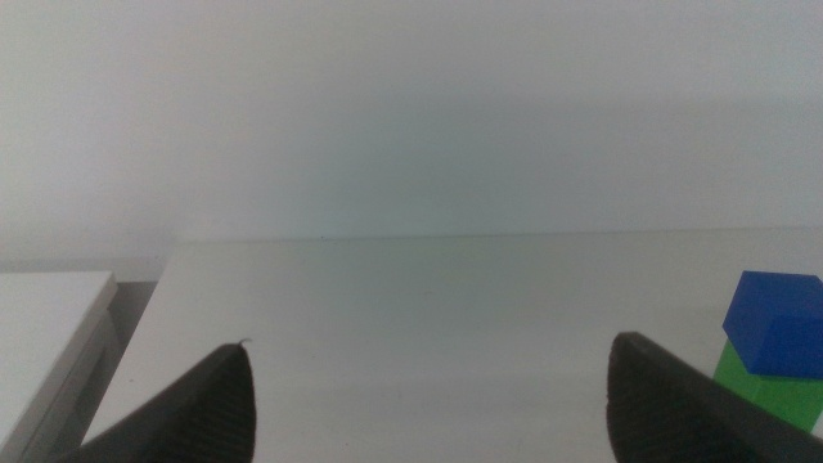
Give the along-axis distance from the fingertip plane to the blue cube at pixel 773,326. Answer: To be level with the blue cube at pixel 773,326, the gripper must still advance 22.2 cm.
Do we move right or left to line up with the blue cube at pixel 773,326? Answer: The lateral correction needed for the blue cube at pixel 773,326 is to the right.
